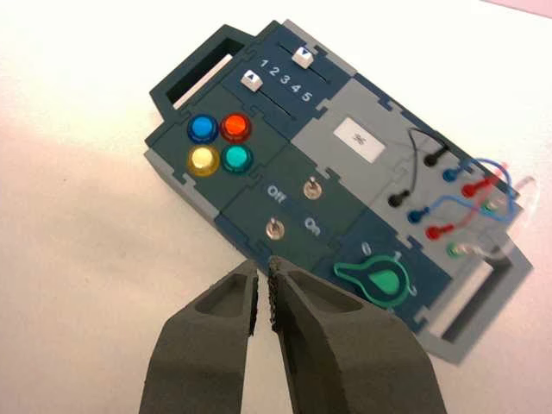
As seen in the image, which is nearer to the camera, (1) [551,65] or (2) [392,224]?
(2) [392,224]

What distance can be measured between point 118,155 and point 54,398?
0.942ft

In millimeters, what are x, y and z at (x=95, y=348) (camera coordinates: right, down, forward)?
(-202, 158, 392)

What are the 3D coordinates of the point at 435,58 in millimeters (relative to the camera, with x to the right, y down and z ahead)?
(215, -202, 516)

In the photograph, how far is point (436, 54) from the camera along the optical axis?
1.698 feet

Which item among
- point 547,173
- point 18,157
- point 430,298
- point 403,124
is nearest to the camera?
point 430,298

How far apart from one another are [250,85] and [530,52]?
411 millimetres

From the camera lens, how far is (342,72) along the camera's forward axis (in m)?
0.40

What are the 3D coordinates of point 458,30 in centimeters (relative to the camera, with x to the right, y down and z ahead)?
(25.1, -24.5, 53.0)

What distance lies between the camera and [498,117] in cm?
50.1

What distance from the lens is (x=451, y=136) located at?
48.9 centimetres

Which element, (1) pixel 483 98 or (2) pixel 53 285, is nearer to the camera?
(2) pixel 53 285

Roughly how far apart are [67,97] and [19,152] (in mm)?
95

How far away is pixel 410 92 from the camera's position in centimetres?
50.0

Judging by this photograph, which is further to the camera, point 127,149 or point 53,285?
point 127,149

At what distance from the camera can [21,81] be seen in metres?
0.46

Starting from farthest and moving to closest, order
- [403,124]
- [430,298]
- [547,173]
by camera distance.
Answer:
[547,173], [403,124], [430,298]

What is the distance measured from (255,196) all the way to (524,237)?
1.101ft

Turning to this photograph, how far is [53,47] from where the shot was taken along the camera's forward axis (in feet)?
1.57

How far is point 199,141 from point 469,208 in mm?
269

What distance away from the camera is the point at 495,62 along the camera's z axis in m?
0.52

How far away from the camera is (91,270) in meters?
0.41

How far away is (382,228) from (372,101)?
0.439 feet
